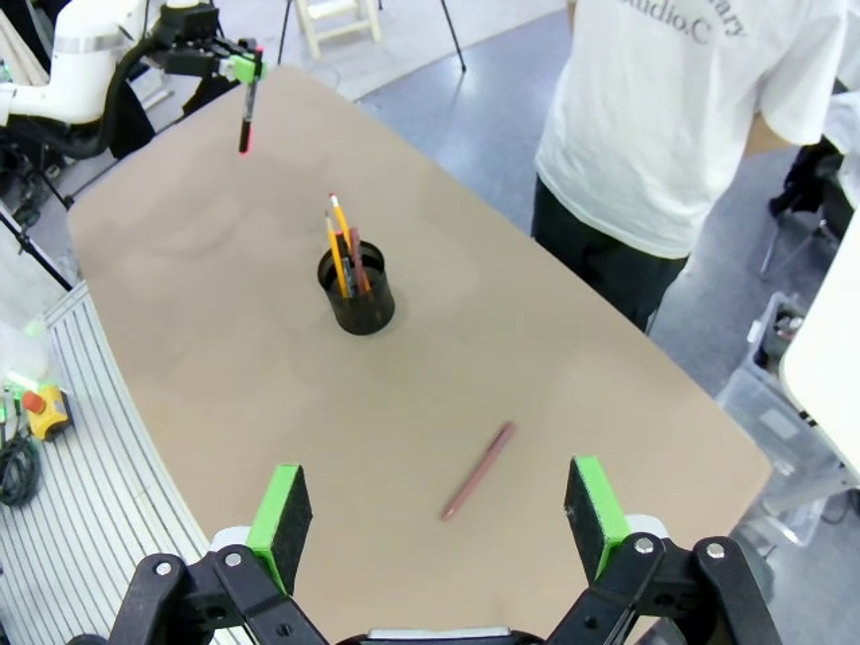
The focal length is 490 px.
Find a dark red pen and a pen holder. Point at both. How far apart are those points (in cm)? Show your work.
Dark red pen: at (480, 470), depth ~ 54.4 cm
Pen holder: at (360, 300), depth ~ 56.6 cm
Gap in the image plane ~ 24.1 cm
Depth gap = 56.6 - 54.4 = 2.2 cm
Total distance = sqrt(gap in the image plane**2 + depth gap**2) = sqrt(24.1**2 + 2.2**2) = 24.2 cm
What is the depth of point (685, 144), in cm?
59.2
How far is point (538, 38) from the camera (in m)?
2.564
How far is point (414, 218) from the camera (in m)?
0.721
